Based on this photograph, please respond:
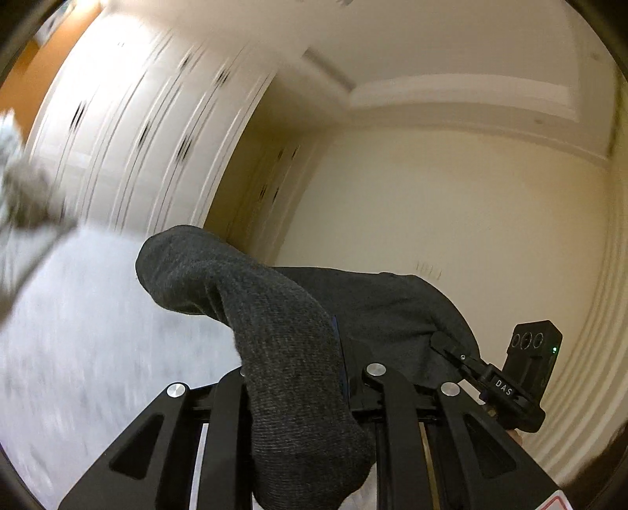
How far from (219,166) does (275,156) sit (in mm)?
2230

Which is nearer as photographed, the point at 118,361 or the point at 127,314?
the point at 118,361

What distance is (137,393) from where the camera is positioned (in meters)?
0.391

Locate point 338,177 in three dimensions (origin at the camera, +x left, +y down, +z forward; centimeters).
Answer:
(-27.6, -104.3, 281.5)

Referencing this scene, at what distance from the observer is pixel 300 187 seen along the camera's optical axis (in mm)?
3298

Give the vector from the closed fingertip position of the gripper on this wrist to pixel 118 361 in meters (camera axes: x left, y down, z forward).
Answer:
(0.511, 0.218, 0.307)

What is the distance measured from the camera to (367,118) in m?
2.553

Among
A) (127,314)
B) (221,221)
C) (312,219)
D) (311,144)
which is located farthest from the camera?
(221,221)

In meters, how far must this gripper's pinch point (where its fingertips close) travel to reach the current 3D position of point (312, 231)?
2.825

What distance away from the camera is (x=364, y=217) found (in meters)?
2.413

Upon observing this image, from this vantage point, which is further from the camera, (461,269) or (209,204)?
(209,204)

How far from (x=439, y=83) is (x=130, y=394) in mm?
2889

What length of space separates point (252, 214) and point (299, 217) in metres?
1.257

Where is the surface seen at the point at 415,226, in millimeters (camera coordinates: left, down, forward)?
(-877, -330, 2000)

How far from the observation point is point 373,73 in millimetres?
2071

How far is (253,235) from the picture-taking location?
389.0cm

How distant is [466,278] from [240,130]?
2.402 m

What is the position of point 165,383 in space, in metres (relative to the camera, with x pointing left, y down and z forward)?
(0.380, 0.302, 0.475)

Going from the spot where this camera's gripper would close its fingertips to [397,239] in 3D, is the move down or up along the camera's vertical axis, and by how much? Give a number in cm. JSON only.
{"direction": "up", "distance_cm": 25.9}

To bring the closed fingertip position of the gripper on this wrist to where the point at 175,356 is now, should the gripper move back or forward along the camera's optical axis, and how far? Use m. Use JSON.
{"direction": "forward", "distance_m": 0.461}

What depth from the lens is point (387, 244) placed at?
2.161 meters

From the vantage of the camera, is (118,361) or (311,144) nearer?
(118,361)

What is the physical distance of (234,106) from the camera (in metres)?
1.927

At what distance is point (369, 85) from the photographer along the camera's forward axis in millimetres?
2270

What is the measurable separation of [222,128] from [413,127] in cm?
197.7

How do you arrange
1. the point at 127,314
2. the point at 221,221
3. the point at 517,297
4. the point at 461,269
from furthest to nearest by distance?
the point at 221,221, the point at 461,269, the point at 517,297, the point at 127,314

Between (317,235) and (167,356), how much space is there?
2.391m
